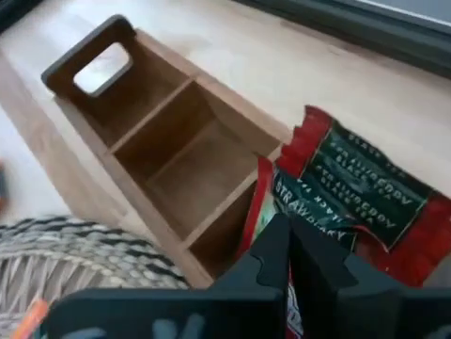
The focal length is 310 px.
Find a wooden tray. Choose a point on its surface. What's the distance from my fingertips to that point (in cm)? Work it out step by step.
Where the fingertips would meet: pixel (288, 223), depth ≈ 10.9 cm
Wooden tray: pixel (177, 136), depth ≈ 19.0 cm
Forward = object depth - fingertip depth = 19.0 - 10.9 = 8.1 cm
Right of the fingertips ≈ -6.1 cm
Down from the fingertips ≈ -4.0 cm
Total distance = √(forward² + right² + down²) = √(8.1² + (-6.1)² + (-4.0)²) = 10.9 cm
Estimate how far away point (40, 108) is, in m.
0.29
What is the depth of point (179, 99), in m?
0.18
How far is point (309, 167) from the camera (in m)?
0.12
